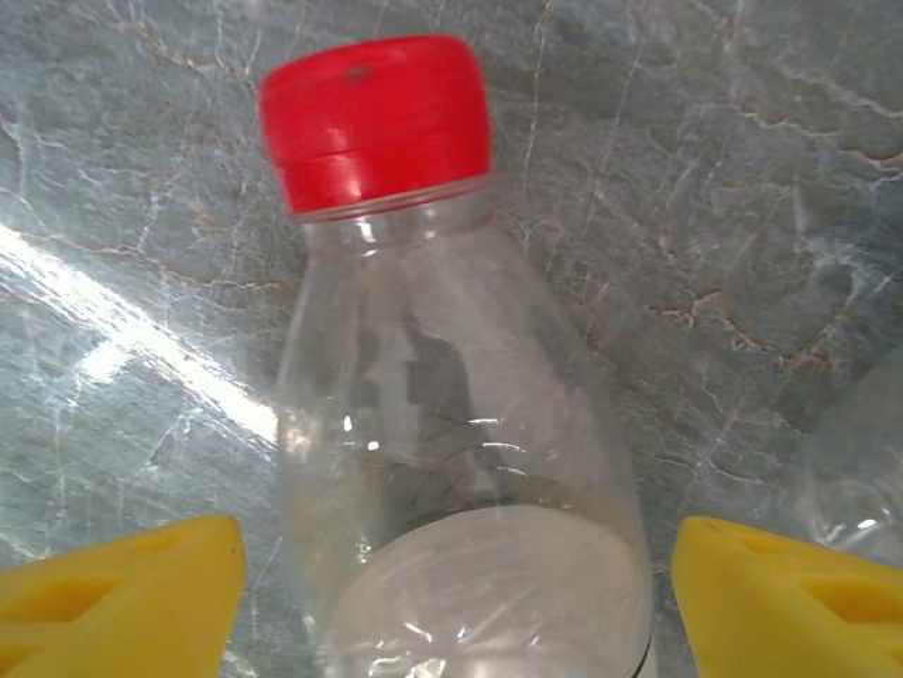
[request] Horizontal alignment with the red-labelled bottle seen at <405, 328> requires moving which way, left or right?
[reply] left
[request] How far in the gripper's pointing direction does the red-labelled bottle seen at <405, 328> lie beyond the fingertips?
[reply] 4 cm
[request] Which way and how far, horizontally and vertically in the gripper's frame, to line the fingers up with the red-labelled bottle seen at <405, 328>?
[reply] 1 cm to the left / 2 cm up
